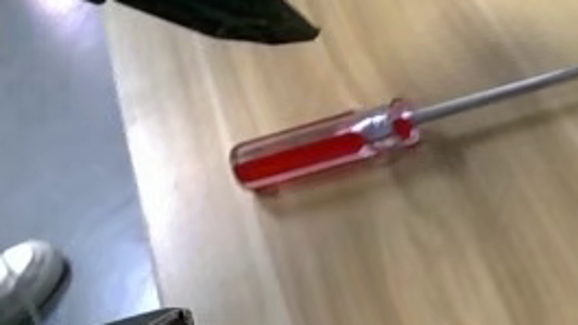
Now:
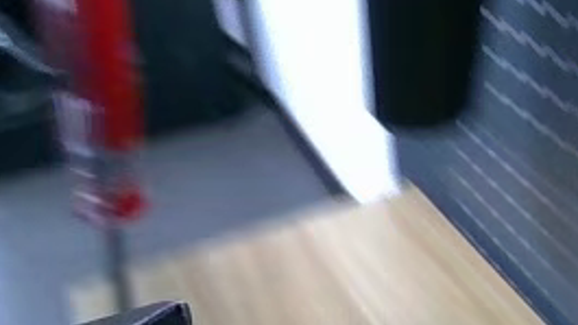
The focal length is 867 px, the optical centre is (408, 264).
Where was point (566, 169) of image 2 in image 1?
out of view
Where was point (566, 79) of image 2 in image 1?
out of view
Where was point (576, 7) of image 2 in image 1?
out of view
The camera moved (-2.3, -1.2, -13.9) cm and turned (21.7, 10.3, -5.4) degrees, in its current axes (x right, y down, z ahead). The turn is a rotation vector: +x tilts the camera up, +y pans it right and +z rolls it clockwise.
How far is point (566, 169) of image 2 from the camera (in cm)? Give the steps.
Match in image 1: out of view, so can't triangulate
Depth by eye ≈ 49.3 cm
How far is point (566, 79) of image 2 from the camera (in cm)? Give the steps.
Match in image 1: out of view, so can't triangulate
Depth by eye ≈ 45.6 cm
